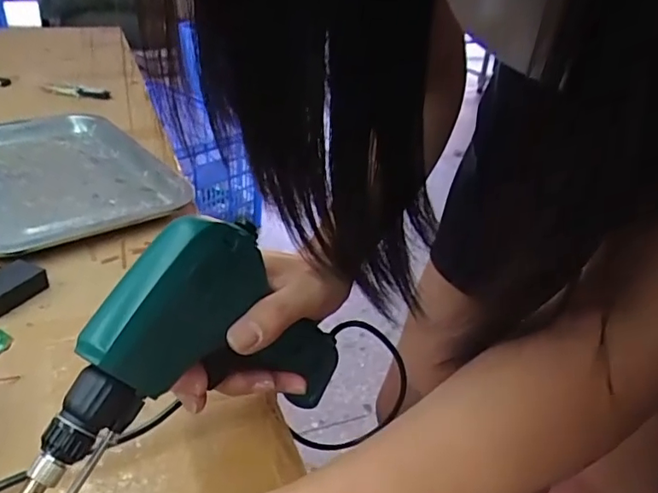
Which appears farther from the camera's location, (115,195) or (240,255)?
(115,195)

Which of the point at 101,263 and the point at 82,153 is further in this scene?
the point at 82,153

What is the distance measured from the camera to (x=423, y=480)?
0.758 ft

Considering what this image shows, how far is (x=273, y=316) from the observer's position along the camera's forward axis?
272 millimetres

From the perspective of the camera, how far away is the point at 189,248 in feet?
0.78

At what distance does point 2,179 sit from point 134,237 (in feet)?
0.66

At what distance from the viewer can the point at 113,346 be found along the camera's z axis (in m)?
0.22

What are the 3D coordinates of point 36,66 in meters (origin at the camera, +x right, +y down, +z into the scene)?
(-0.568, -0.348, 1.053)

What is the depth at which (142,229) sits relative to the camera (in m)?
0.51

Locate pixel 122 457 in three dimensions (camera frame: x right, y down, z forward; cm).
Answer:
(-11.6, 11.8, 30.5)

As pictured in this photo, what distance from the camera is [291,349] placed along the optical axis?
1.082ft

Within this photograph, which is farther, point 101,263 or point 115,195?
point 115,195

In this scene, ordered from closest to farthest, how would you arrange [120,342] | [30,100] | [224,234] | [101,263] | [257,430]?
1. [120,342]
2. [224,234]
3. [257,430]
4. [101,263]
5. [30,100]

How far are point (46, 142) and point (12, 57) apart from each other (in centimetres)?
53.3

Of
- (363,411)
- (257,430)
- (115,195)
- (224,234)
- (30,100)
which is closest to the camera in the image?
(224,234)

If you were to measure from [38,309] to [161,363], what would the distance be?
0.23 metres

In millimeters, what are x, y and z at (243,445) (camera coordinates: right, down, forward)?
(-50, 117, 321)

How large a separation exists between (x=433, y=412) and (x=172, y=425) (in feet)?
0.53

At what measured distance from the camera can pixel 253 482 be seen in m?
0.30

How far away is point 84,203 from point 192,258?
0.35 metres

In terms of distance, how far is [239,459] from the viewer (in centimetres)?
31.5

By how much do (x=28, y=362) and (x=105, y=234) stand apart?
0.15 meters

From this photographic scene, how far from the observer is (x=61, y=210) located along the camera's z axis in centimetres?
53.7
